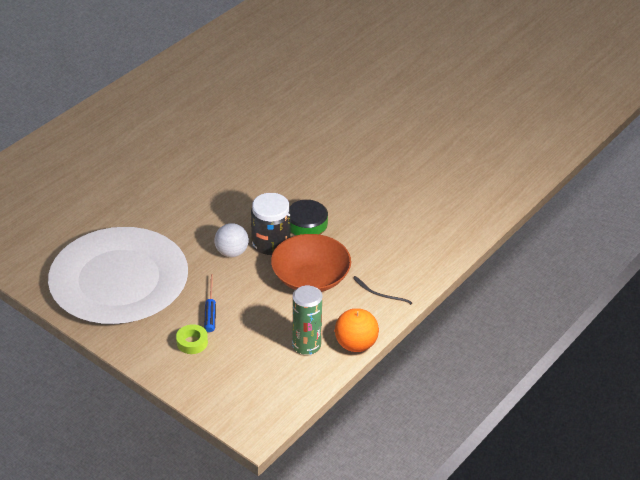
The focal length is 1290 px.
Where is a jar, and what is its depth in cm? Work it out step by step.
Position in the image: (270, 222)
Edges: (271, 193), (271, 254)
Apparent span = 254 - 193 = 61 px
Real span ≈ 12.0 cm
Depth = focal length × real span / apparent span = 1290 × 12.0 / 61 = 253.8 cm
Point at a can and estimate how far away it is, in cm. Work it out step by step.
Position in the image: (308, 217)
Edges: (291, 218), (327, 215)
Apparent span = √((327 - 291)² + (218 - 215)²) = 36 px
Real span ≈ 7.3 cm
Depth = focal length × real span / apparent span = 1290 × 7.3 / 36 = 261.6 cm
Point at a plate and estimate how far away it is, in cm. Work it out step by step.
Position in the image: (118, 275)
Edges: (48, 275), (187, 275)
Apparent span = 187 - 48 = 139 px
Real span ≈ 26.7 cm
Depth = focal length × real span / apparent span = 1290 × 26.7 / 139 = 247.8 cm
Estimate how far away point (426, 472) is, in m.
3.226
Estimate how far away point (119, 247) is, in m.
2.562
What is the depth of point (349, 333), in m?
2.327
